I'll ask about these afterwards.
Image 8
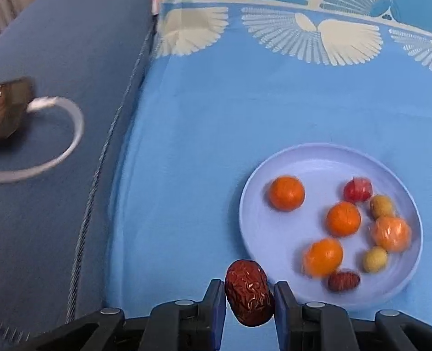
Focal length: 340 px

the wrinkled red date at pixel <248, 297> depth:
13.4 cm
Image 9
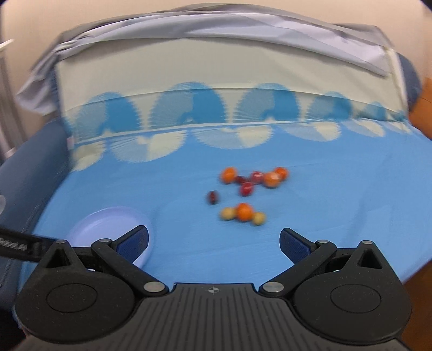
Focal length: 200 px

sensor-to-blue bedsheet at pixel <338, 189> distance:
44.1 cm
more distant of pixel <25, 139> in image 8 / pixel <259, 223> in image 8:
pixel <259, 223> in image 8
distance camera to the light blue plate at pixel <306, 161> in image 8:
39.3 cm
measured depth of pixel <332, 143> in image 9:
60.5 cm
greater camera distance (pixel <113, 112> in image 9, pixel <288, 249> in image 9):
pixel <113, 112> in image 9
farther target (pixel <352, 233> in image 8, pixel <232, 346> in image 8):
pixel <352, 233> in image 8
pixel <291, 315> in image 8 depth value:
10.1 cm
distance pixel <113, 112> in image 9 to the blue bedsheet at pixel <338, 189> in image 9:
74.6 cm
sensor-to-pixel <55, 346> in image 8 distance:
7.5 cm
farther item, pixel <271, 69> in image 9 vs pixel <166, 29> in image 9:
pixel <271, 69> in image 9
